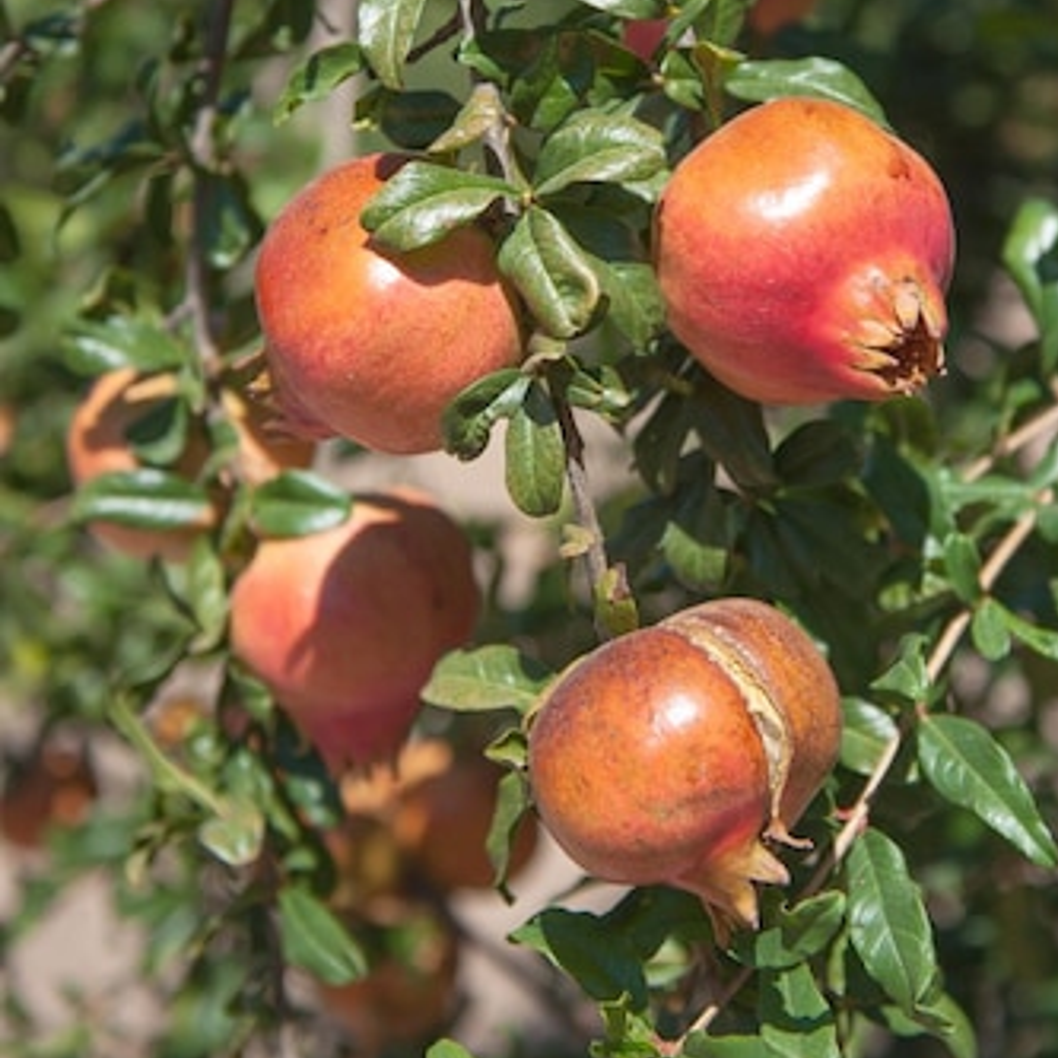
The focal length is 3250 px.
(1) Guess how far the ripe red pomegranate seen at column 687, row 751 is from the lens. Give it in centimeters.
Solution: The depth at the ripe red pomegranate seen at column 687, row 751 is 78.6 centimetres.
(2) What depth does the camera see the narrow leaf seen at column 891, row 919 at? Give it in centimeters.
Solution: In camera coordinates, the narrow leaf seen at column 891, row 919 has a depth of 86.3 centimetres.
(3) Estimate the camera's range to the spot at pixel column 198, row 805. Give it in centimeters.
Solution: The depth of the spot at pixel column 198, row 805 is 105.3 centimetres.
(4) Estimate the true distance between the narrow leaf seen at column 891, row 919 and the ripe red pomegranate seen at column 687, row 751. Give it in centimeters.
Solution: The vector from the narrow leaf seen at column 891, row 919 to the ripe red pomegranate seen at column 687, row 751 has a length of 11.0 centimetres.
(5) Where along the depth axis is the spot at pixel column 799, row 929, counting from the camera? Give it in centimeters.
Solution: The distance from the camera to the spot at pixel column 799, row 929 is 84.1 centimetres.
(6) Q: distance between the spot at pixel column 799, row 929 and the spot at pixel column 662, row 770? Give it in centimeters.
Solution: The Euclidean distance from the spot at pixel column 799, row 929 to the spot at pixel column 662, row 770 measures 8.3 centimetres.
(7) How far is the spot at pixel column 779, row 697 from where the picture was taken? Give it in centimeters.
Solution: The camera is separated from the spot at pixel column 779, row 697 by 81.0 centimetres.
